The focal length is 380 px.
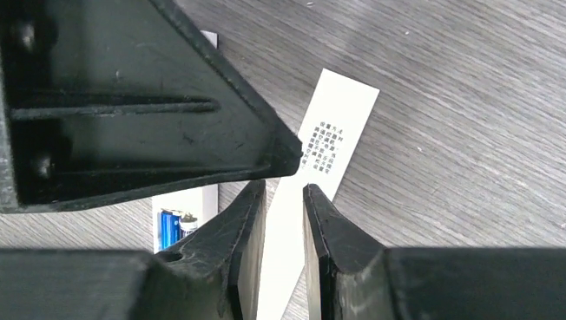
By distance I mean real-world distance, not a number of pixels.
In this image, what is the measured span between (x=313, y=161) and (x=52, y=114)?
130mm

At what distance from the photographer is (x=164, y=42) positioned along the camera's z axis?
0.094 meters

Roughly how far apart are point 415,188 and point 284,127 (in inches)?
3.72

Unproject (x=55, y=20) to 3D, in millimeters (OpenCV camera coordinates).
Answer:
(-51, -32, 84)

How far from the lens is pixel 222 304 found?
66mm

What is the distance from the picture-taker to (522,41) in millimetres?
158

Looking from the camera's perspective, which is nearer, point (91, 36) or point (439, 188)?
point (91, 36)

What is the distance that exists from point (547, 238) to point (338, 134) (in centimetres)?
10.8

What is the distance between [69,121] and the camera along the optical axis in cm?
9.3

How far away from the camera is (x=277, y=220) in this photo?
0.677 feet

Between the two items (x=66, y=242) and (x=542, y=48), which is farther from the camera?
(x=66, y=242)

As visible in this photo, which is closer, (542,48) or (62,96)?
(62,96)

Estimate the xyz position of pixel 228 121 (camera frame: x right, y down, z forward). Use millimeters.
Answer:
(-16, -11, 108)

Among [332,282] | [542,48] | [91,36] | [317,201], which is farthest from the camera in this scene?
[542,48]

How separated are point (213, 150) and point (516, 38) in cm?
14.0

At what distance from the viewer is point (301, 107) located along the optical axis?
191 millimetres

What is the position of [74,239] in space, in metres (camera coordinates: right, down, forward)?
(-0.137, 0.052, 0.250)

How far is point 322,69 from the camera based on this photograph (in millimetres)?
184

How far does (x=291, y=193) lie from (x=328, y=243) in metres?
0.115

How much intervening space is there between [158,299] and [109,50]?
7.0 cm

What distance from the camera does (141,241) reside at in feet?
0.771

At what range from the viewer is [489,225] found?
0.578ft

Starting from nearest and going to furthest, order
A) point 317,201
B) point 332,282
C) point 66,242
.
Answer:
point 332,282, point 317,201, point 66,242
